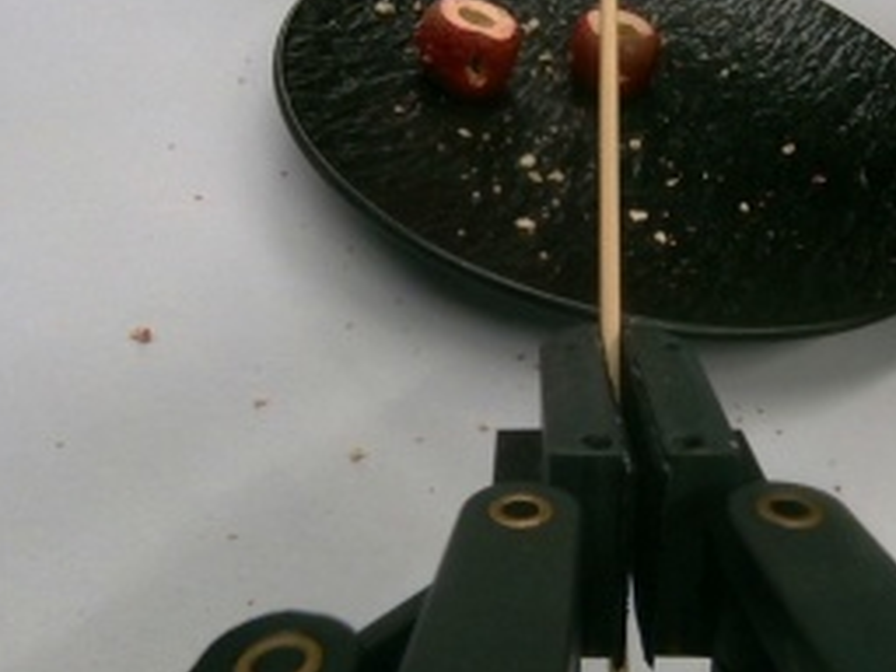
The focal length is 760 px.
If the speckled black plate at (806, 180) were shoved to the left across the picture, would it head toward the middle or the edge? the middle
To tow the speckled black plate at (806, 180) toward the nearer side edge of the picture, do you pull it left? no
